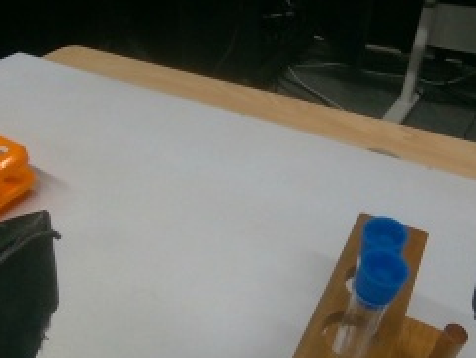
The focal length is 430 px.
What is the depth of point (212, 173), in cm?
40.2
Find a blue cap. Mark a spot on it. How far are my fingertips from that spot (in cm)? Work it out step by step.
Where the fingertips would meet: at (254, 228), depth ≈ 11.2 cm
Blue cap: at (382, 273), depth ≈ 15.2 cm
Forward = object depth − fingertip depth = 15.2 − 11.2 = 4.0 cm
Right of the fingertips ≈ 4.9 cm
Down from the fingertips ≈ 1.9 cm
Straight-line distance = √(forward² + right² + down²) = √(4.0² + 4.9² + 1.9²) = 6.6 cm
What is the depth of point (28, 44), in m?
1.351
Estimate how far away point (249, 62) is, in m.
1.684
